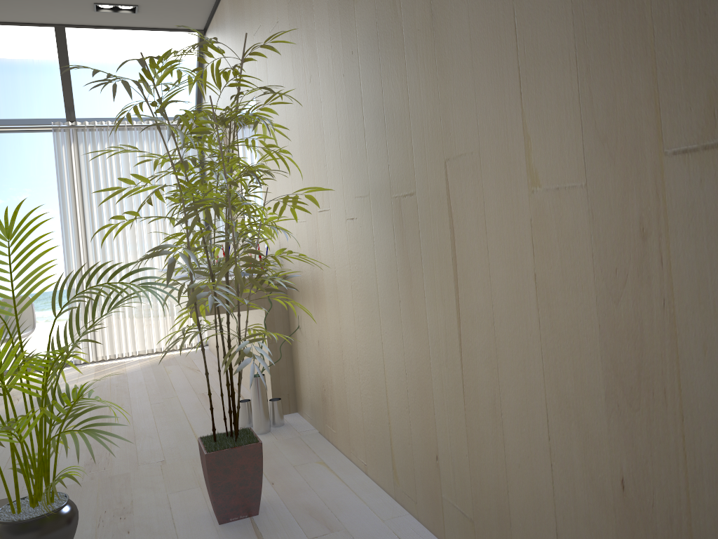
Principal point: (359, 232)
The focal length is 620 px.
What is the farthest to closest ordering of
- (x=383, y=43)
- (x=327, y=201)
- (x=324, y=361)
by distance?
(x=324, y=361) > (x=327, y=201) > (x=383, y=43)

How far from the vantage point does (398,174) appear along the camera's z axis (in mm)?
2022

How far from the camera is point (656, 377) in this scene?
3.66 feet

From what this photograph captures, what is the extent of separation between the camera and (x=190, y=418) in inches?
138

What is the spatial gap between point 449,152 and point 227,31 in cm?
314

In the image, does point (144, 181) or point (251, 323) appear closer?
point (144, 181)

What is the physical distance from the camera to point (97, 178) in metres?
5.40

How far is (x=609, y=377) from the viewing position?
1.22m

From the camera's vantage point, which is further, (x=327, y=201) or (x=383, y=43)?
(x=327, y=201)

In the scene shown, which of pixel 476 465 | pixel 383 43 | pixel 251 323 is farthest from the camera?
pixel 251 323

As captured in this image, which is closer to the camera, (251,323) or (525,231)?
(525,231)

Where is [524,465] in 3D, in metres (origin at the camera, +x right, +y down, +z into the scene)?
(0.40, 0.57, 1.51)

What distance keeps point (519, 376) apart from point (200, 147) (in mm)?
1343

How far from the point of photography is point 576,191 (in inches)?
49.8

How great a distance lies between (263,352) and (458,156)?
3.08ft

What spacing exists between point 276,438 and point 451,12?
2.21m

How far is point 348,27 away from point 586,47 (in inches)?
50.0

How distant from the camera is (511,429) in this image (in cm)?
155

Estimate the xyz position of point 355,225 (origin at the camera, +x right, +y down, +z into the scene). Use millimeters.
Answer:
(-15, -26, 2416)

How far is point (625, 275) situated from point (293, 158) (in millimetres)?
2174

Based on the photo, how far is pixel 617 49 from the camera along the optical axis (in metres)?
1.14

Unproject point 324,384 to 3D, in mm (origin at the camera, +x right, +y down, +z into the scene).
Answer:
(-165, 725, 2951)

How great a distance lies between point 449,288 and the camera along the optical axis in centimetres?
178
